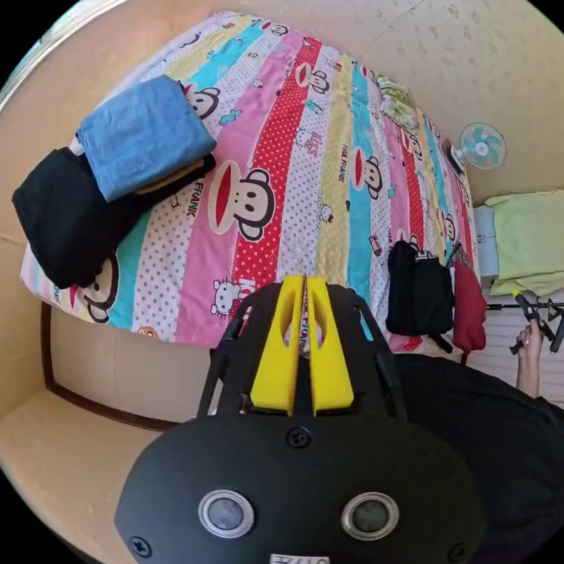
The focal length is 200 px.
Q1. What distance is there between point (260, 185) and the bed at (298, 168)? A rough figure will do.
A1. About 6 inches

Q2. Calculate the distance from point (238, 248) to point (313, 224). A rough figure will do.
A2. About 9 inches

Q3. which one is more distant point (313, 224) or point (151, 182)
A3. Point (313, 224)

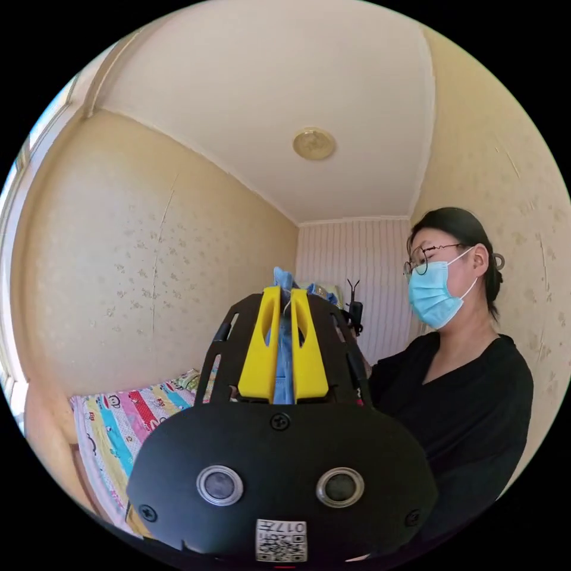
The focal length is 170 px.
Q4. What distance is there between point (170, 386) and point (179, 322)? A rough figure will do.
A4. About 26 inches

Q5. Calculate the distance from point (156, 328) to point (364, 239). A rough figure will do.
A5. About 121 inches

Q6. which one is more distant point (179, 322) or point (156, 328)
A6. Point (179, 322)

